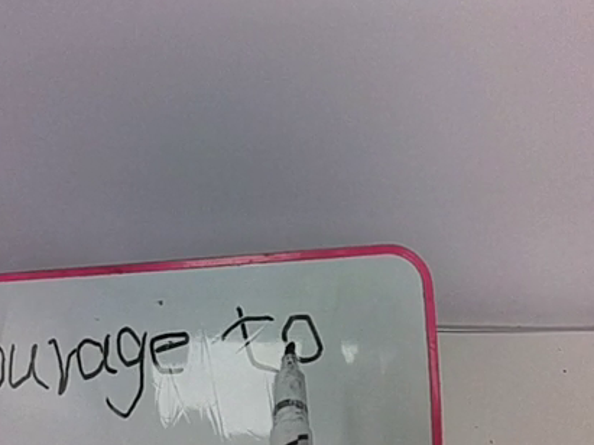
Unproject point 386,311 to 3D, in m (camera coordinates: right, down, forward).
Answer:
(0.053, 0.052, 0.288)

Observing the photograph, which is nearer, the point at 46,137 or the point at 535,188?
the point at 535,188

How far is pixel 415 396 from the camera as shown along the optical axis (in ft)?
0.917

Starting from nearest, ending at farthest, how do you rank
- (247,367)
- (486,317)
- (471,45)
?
(247,367) → (471,45) → (486,317)

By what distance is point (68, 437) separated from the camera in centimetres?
27.2

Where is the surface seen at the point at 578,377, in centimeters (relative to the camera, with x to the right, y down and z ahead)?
(33.3, 17.8, 50.1)

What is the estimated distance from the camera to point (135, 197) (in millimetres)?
663

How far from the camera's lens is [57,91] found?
0.619 meters

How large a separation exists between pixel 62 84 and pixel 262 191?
0.314 meters

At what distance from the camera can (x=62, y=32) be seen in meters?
0.581

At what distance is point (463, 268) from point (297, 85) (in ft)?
1.010

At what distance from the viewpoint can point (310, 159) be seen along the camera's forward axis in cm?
59.3

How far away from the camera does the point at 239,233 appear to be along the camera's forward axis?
0.654 metres

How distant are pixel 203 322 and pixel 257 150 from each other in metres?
0.348

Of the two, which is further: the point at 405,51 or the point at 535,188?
the point at 535,188

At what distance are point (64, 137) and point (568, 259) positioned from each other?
2.312 feet

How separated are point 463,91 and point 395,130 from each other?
0.297 feet

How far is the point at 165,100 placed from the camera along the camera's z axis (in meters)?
0.595

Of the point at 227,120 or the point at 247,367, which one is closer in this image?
the point at 247,367

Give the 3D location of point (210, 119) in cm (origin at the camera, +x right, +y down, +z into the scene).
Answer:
(-10.6, -12.7, 59.6)

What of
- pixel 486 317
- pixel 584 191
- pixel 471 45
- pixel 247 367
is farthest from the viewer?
pixel 486 317

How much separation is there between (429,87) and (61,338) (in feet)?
1.464

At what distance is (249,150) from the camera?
60.3cm
